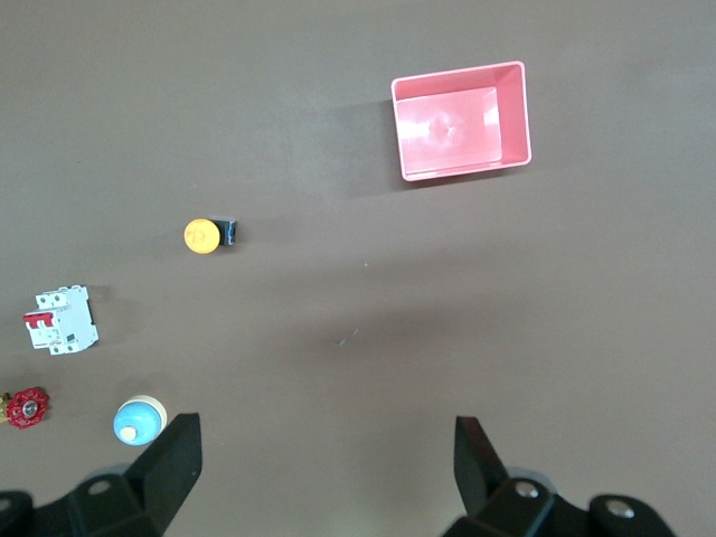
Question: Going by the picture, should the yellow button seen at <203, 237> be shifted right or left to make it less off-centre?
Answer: Right.

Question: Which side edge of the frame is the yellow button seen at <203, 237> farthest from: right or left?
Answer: Right.

